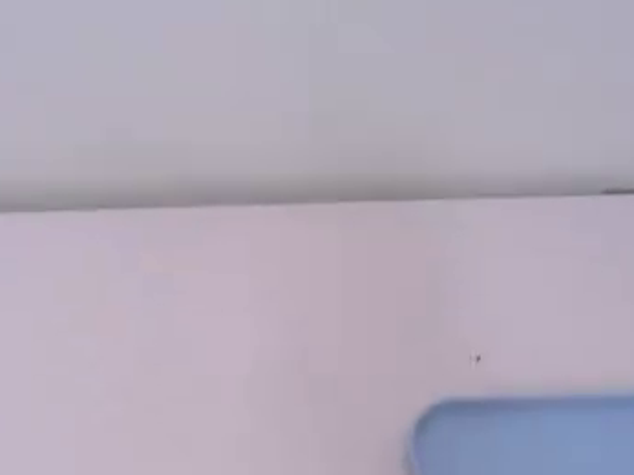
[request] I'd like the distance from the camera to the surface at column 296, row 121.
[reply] About 537 millimeters from the camera.
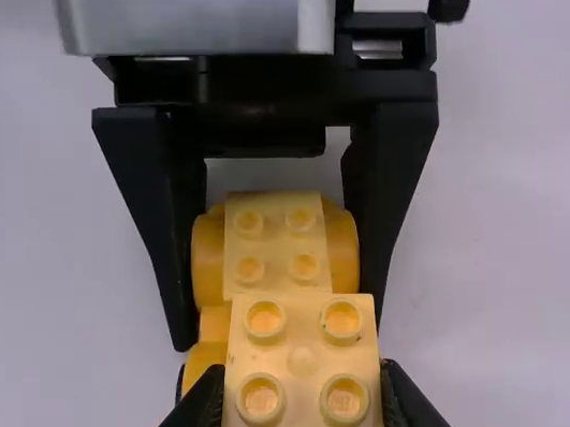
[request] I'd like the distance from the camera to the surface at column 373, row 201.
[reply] About 121 millimeters from the camera.
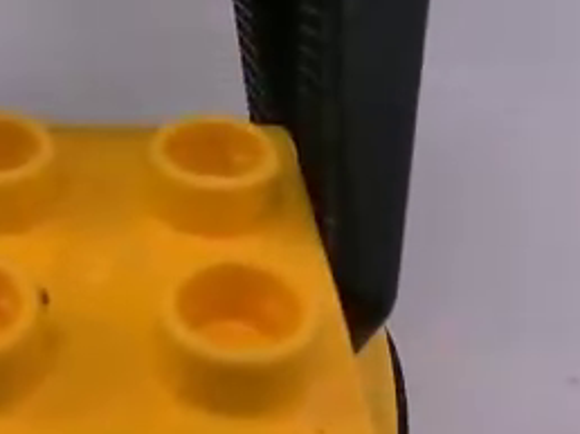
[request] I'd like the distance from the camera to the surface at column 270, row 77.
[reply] About 89 millimeters from the camera.
